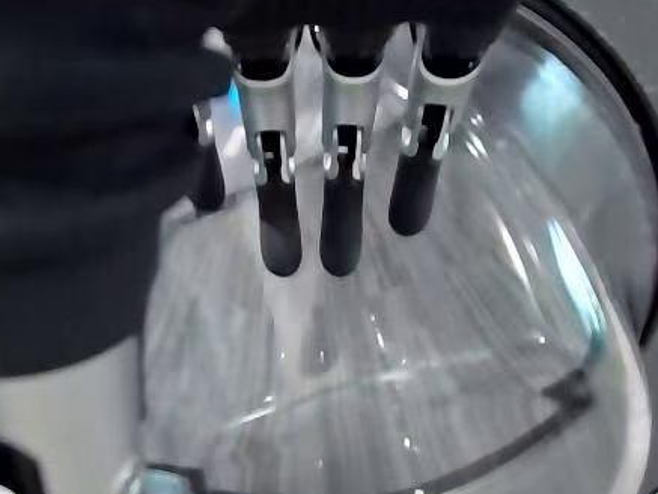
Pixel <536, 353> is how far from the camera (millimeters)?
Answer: 231 millimeters.
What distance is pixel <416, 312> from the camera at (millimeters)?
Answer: I'd estimate 247 millimeters.
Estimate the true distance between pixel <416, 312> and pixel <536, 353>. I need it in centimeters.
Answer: That's roughly 6.2 centimeters.
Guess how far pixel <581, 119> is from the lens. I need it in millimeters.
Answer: Roughly 199 millimeters from the viewpoint.
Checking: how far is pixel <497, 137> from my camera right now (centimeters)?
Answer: 20.3 centimeters or so.
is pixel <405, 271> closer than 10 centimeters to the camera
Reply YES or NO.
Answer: NO
